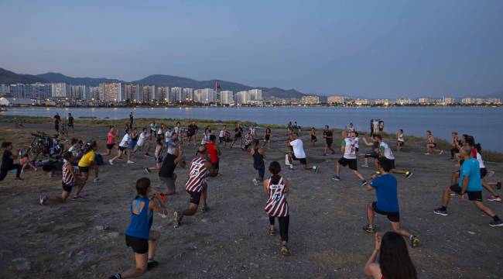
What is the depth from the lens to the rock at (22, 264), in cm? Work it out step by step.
Opposite edges: (12, 263), (31, 263)
True size across the view ≈ 31.0 cm
Size in the image = 31 - 12 = 19 px
Focal length ≈ 320 px
Depth = focal length · true size / size in the image = 320 · 31.0 / 19 = 522.1 cm
